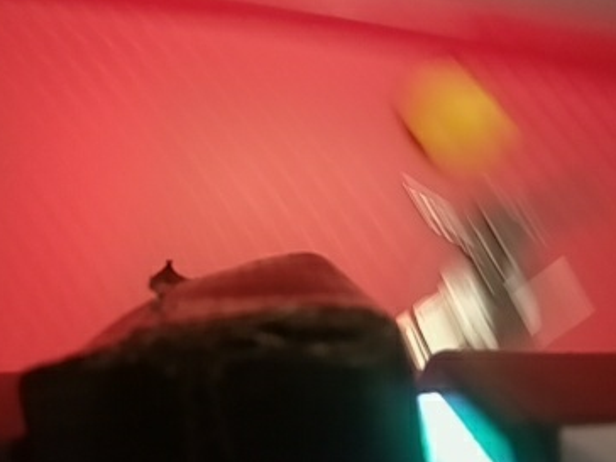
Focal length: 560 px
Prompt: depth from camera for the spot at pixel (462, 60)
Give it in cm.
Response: 23.3 cm

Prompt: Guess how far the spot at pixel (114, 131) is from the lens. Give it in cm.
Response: 21.9 cm

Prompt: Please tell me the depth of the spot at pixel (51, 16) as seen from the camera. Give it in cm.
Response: 21.7 cm

